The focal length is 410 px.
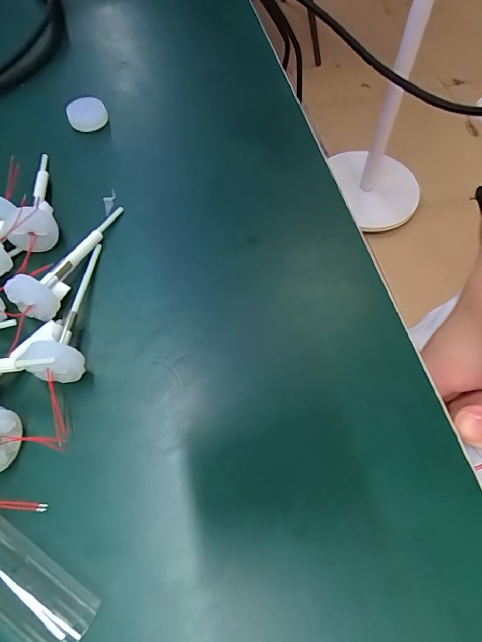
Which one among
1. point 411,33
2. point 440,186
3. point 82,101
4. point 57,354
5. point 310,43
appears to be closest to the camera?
point 57,354

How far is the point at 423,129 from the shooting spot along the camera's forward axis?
1081 millimetres

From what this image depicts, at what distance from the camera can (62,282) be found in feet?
0.57

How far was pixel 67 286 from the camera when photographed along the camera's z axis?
0.18m

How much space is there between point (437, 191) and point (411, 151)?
0.15 metres

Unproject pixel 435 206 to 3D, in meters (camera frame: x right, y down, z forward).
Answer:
(0.546, -0.321, 1.159)

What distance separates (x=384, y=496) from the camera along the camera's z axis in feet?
1.94

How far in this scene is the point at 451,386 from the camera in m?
0.18

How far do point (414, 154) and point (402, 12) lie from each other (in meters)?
1.64

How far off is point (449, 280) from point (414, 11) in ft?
1.84

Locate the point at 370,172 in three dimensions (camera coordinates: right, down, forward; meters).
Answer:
(0.351, -0.401, 1.117)

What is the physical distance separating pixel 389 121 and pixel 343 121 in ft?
1.64

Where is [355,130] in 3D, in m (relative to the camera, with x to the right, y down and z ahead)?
(0.420, -0.699, 1.512)

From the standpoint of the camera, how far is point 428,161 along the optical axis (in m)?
1.14

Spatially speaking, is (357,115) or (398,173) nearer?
(398,173)

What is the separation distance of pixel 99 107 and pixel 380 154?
3.318ft

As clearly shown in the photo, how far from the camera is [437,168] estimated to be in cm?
115.9

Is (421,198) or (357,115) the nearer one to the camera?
(421,198)

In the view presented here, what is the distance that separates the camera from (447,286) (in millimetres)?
991

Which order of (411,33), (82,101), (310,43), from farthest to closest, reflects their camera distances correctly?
(310,43) > (411,33) > (82,101)

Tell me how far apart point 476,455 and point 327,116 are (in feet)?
4.93

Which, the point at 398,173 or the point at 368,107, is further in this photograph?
the point at 368,107

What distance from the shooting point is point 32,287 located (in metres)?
0.16
